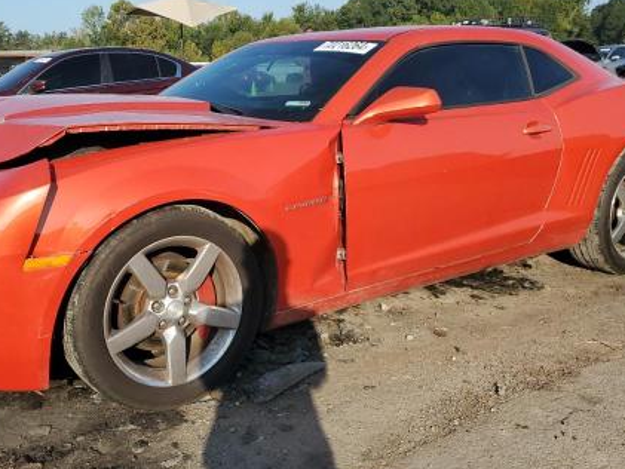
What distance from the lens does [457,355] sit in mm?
3411

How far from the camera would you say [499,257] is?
3.93 meters

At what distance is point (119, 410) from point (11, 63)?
2440 inches

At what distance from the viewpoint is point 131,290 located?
279cm

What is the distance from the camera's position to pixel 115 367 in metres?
2.68

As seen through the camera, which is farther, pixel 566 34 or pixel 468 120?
pixel 566 34

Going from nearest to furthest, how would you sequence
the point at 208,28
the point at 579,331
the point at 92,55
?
the point at 579,331, the point at 92,55, the point at 208,28

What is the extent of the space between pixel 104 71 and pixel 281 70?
588cm

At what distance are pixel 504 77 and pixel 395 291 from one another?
4.41ft

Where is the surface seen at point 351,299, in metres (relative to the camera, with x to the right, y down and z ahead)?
(0.17, 0.29, 3.34)

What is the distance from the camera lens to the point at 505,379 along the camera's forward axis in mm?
3175

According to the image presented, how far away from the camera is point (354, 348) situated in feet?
11.4

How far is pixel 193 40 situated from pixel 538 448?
73506 millimetres

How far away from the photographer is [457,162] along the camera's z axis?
11.5ft

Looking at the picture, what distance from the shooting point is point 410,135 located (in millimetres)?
3355

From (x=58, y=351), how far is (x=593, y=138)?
3.04m

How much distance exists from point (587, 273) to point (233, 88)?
8.09 feet

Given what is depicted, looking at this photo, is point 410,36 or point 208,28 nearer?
point 410,36

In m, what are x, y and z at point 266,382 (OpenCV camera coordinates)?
(-0.19, 0.62, 3.08)

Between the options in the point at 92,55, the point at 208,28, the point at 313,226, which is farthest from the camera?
the point at 208,28

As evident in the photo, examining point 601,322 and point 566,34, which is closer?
point 601,322

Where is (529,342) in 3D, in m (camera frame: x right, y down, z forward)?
(1.03, 0.51, 3.57)

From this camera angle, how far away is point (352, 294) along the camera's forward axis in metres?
3.33
